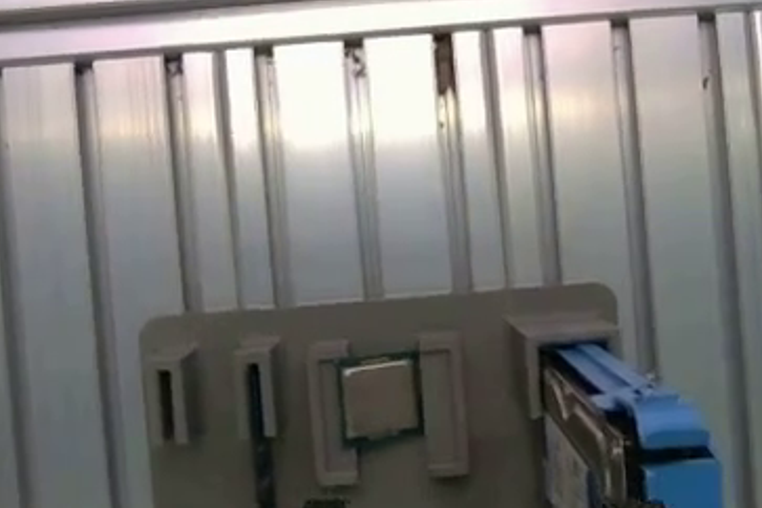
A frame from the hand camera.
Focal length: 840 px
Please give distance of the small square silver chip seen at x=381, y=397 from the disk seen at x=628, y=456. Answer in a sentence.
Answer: The Euclidean distance from the small square silver chip seen at x=381, y=397 to the disk seen at x=628, y=456 measures 15.5 cm.
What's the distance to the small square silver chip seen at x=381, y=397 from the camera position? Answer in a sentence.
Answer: The depth at the small square silver chip seen at x=381, y=397 is 35.3 cm.
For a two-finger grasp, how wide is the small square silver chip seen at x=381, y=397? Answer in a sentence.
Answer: For the small square silver chip seen at x=381, y=397, the width is 3.1 cm.
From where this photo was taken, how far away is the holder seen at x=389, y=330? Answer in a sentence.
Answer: The depth at the holder seen at x=389, y=330 is 36.1 cm.
